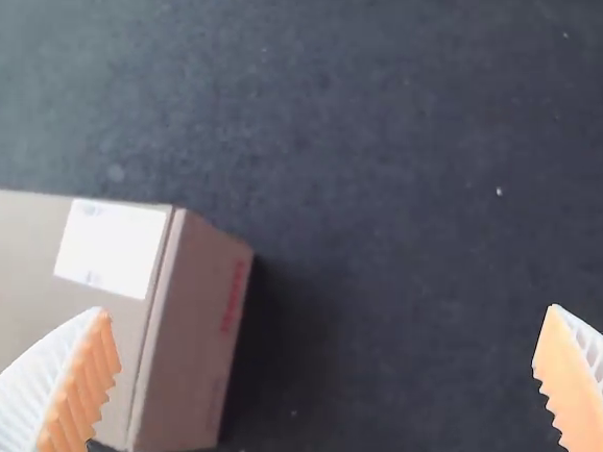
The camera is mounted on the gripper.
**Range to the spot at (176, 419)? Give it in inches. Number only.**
11.1

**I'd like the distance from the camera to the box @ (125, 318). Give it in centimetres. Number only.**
26.7

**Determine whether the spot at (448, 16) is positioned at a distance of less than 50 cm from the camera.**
yes

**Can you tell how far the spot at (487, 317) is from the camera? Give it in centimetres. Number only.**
29.9

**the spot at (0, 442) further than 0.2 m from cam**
no

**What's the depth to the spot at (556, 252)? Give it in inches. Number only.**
11.6

